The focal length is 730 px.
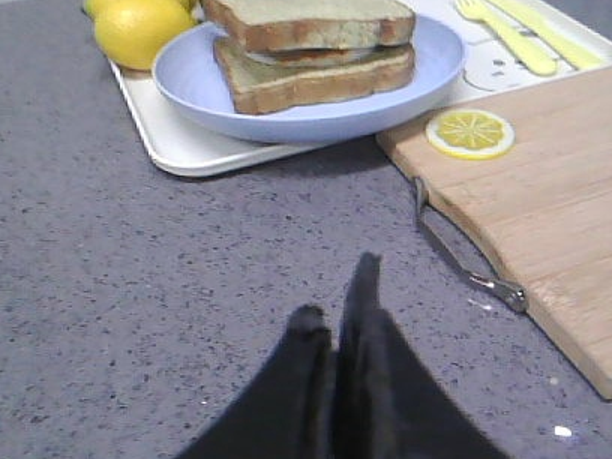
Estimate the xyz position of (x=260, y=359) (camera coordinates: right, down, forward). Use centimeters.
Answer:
(-2.2, 6.2, 36.0)

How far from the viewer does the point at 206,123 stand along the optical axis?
471mm

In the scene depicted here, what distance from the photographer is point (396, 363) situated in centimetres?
9.9

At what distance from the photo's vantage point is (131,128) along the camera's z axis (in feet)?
1.75

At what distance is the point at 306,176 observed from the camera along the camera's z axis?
18.76 inches

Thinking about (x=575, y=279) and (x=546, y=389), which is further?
(x=575, y=279)

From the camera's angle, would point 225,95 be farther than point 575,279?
Yes

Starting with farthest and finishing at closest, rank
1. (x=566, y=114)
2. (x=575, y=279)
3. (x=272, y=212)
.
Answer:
1. (x=566, y=114)
2. (x=272, y=212)
3. (x=575, y=279)

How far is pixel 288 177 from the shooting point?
478mm

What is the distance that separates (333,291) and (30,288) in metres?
0.16

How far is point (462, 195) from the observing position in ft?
1.39

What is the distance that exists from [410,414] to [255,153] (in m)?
0.40

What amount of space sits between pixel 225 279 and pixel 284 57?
0.18 m

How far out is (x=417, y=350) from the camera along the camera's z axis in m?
0.36

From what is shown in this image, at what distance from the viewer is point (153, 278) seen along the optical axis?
410 millimetres

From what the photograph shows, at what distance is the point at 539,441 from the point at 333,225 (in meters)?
0.17

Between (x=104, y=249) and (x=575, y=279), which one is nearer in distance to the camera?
(x=575, y=279)

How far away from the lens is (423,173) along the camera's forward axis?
0.45 metres

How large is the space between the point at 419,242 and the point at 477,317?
65 mm

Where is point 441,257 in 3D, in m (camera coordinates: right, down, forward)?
(0.075, 0.015, 0.406)

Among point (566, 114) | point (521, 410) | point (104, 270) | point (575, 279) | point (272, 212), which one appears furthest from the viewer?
point (566, 114)

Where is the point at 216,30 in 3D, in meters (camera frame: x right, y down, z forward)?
(-0.072, -0.160, 0.592)

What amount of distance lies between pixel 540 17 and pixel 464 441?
2.069 ft
